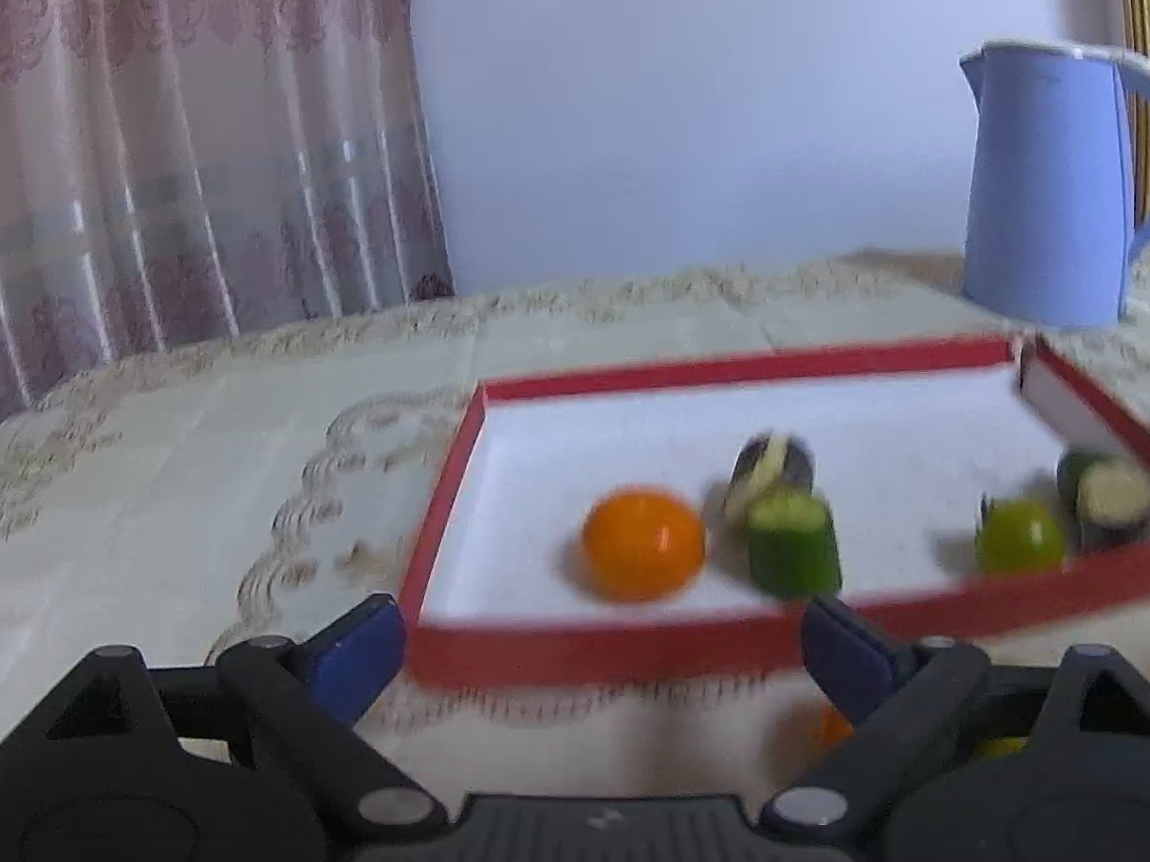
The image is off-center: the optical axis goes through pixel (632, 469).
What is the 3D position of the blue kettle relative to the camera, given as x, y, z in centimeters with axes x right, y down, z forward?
(35.3, -15.5, 46.2)
